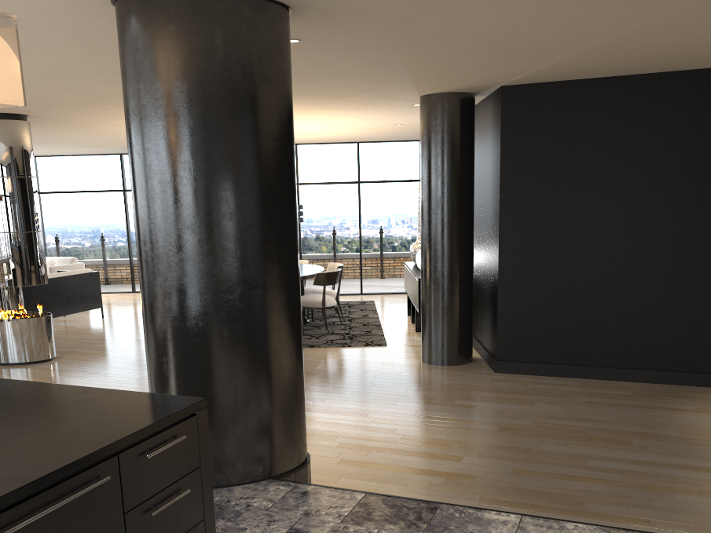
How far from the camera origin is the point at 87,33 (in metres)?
4.22

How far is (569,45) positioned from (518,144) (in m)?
1.70

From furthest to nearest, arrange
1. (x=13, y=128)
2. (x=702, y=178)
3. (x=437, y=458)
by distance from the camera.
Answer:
(x=13, y=128) → (x=702, y=178) → (x=437, y=458)

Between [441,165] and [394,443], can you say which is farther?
[441,165]

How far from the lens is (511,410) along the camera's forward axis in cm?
565

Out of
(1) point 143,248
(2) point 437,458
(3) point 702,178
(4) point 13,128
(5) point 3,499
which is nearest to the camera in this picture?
(5) point 3,499

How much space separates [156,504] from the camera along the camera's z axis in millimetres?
2143

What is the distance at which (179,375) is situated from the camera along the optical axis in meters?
3.61

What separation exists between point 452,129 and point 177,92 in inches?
158

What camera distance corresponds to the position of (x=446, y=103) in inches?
275

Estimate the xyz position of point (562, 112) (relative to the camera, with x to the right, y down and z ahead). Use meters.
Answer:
(1.86, -1.38, 6.47)

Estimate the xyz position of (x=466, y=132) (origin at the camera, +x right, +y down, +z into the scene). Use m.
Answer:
(1.09, -1.31, 7.05)

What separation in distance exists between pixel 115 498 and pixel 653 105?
572cm

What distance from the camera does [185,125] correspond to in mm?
3485

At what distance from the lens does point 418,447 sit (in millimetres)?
4836

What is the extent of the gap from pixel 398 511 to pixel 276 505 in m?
0.62

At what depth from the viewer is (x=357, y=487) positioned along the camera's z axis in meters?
4.16

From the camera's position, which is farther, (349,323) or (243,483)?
(349,323)

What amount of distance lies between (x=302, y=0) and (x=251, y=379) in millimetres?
1966

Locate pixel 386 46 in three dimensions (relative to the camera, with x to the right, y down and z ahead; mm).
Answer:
(209, -1458, 4827)

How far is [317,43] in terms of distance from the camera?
467 cm

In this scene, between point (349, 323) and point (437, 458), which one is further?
point (349, 323)

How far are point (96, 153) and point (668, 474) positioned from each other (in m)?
12.1
